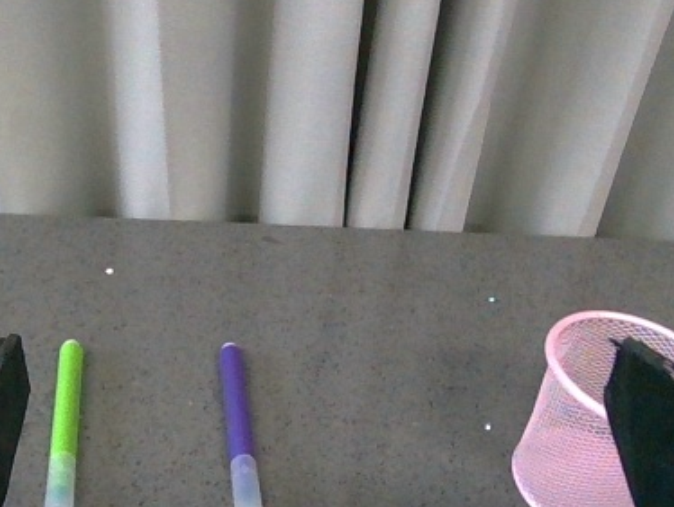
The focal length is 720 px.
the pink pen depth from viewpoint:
Not in this picture
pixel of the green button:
No green button in this image
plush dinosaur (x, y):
Not in this picture
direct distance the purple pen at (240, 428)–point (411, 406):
12 centimetres
